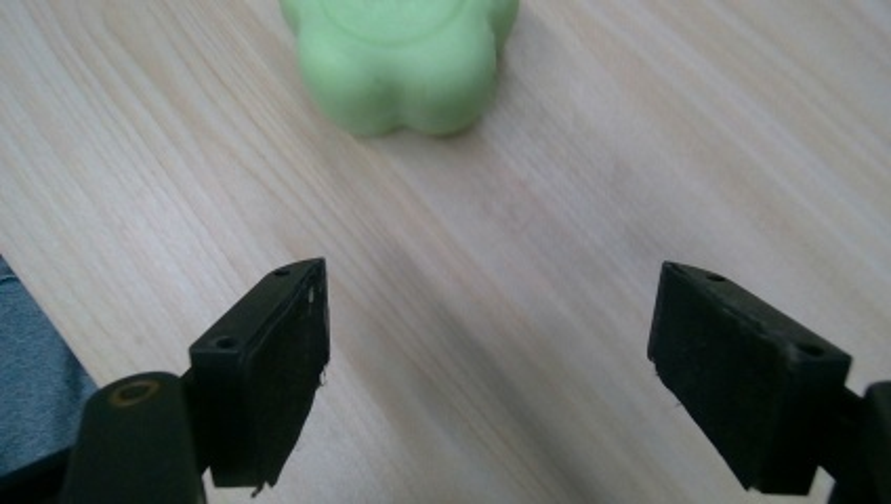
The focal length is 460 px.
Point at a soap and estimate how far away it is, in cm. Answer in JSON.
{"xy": [400, 57], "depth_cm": 11.0}
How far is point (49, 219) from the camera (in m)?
0.138
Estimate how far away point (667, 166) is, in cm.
13.7
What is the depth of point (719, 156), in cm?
13.7
